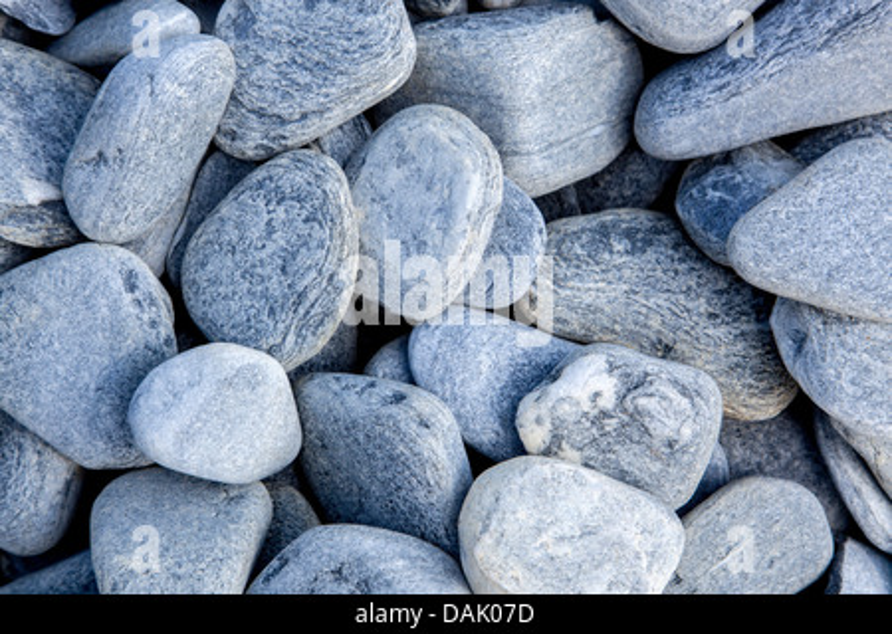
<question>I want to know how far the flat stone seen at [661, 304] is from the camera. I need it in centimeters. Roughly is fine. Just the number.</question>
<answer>53</answer>
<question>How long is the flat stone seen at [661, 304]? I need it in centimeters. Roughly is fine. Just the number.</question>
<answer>12</answer>
